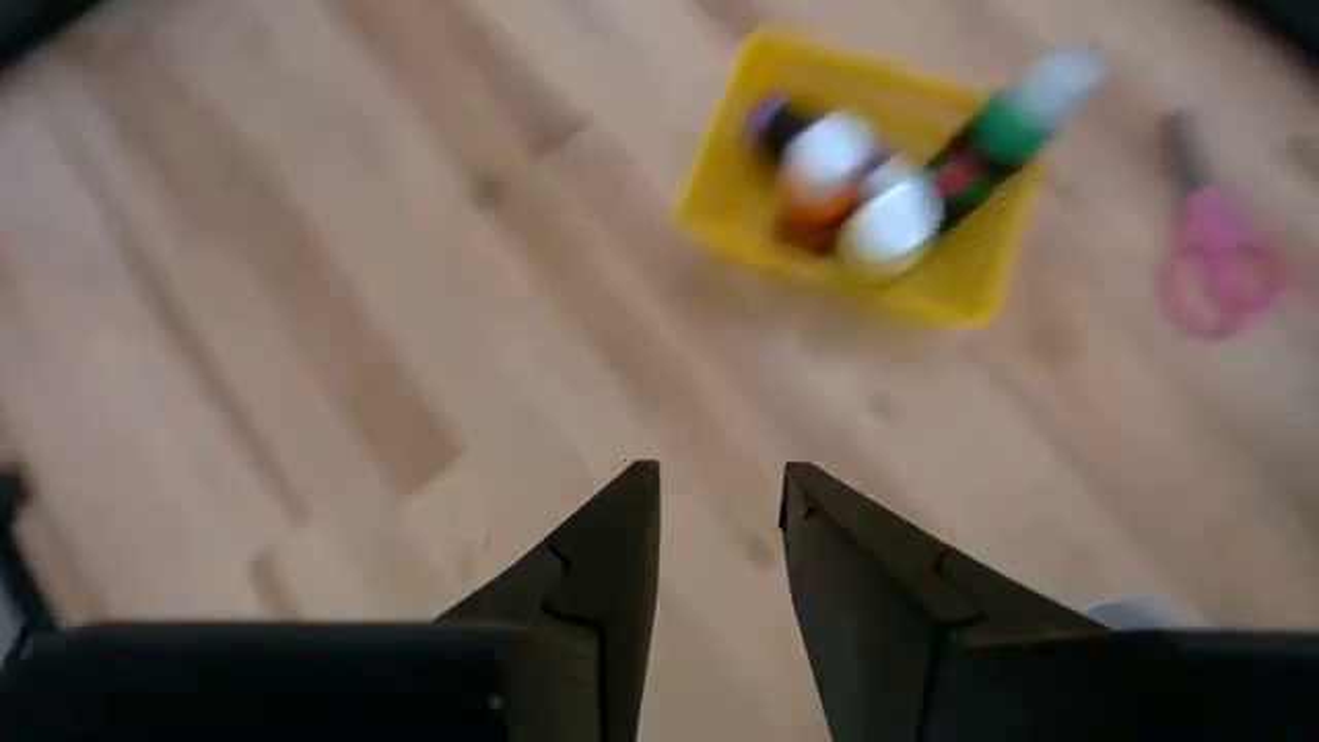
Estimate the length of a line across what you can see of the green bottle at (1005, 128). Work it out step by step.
Actual size ~ 3.1 cm
Edges: (985, 108), (1034, 157)
Apparent size = sqrt((1034 - 985)**2 + (157 - 108)**2) = 69 px
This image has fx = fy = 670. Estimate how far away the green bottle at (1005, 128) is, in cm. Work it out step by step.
Distance = focal length * actual size / apparent size = 670 * 3.1 / 69 = 30.1 cm
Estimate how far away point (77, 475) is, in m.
0.379
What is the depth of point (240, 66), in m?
0.425
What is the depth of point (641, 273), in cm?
37.4
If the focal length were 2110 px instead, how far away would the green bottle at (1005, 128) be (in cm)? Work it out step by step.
Distance = focal length * actual size / apparent size = 2110 * 3.1 / 69 = 94.8 cm
